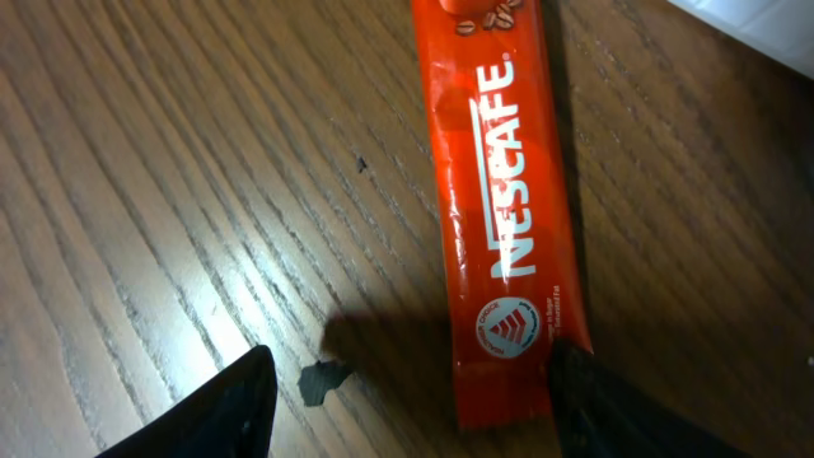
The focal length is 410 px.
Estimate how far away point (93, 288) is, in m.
0.12
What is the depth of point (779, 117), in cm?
9.1
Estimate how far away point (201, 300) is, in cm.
11.6
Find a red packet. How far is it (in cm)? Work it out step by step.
Pixel: (513, 279)
Endpoints: (442, 214), (565, 200)
Apparent span = √((565 - 442)² + (214 - 200)²) = 124 px
Physical span ≈ 2.8 cm
Depth = focal length × physical span / apparent span = 410 × 2.8 / 124 = 9.3 cm
